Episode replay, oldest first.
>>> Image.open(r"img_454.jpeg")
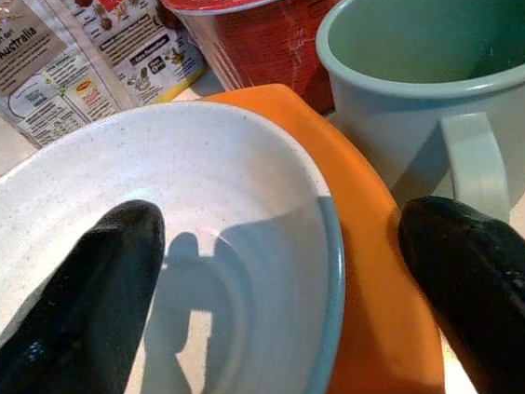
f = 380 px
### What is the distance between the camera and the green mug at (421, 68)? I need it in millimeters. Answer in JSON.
{"result_mm": 178}

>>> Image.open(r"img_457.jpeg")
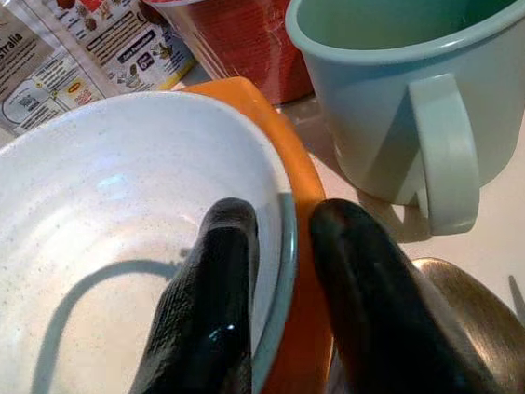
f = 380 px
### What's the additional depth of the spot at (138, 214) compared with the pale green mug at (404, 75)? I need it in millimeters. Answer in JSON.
{"result_mm": 73}

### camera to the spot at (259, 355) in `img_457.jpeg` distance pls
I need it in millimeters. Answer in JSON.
{"result_mm": 81}

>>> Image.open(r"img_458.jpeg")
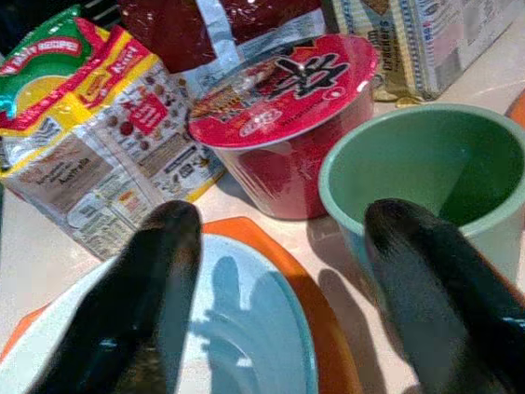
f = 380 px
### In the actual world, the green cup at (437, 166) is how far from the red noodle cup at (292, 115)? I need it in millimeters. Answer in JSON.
{"result_mm": 84}

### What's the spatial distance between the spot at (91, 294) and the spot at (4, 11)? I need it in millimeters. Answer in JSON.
{"result_mm": 409}

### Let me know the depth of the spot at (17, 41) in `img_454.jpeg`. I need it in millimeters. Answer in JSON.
{"result_mm": 216}

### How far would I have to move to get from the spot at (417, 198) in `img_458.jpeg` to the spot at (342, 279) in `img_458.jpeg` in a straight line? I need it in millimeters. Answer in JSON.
{"result_mm": 65}

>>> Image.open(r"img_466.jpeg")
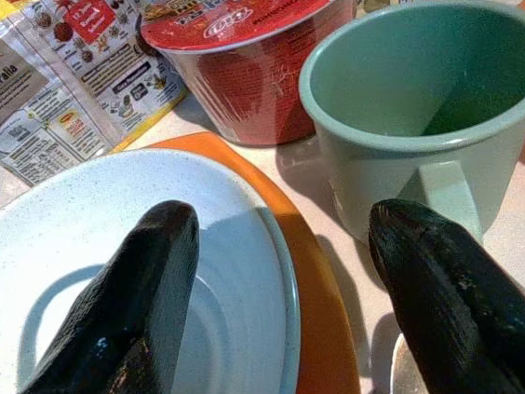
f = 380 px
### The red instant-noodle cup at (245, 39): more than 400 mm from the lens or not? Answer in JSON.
{"result": false}

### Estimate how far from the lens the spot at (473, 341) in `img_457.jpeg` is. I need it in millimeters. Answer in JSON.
{"result_mm": 112}

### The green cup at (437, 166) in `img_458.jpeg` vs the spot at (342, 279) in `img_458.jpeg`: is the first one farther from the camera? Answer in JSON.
{"result": false}

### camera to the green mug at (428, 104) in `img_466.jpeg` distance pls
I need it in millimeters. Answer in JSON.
{"result_mm": 187}

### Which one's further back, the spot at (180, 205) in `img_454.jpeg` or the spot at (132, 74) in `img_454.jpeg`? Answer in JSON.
{"result": "spot at (132, 74) in `img_454.jpeg`"}

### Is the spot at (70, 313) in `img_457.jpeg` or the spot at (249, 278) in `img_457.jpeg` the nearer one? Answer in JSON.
{"result": "spot at (249, 278) in `img_457.jpeg`"}

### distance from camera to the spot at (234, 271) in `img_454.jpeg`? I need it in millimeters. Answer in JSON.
{"result_mm": 150}

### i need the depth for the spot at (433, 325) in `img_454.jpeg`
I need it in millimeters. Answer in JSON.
{"result_mm": 87}

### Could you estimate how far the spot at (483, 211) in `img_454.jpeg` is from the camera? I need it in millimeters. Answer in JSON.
{"result_mm": 100}

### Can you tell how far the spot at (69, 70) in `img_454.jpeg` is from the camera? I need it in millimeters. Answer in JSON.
{"result_mm": 240}

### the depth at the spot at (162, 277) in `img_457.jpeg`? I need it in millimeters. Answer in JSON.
{"result_mm": 170}

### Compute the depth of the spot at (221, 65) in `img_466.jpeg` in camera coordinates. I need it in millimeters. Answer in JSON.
{"result_mm": 189}

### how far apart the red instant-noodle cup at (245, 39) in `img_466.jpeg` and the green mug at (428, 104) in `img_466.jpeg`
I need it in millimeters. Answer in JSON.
{"result_mm": 96}

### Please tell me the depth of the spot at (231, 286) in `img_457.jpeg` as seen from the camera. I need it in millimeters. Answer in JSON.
{"result_mm": 68}

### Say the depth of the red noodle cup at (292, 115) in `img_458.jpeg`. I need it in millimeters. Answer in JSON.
{"result_mm": 217}

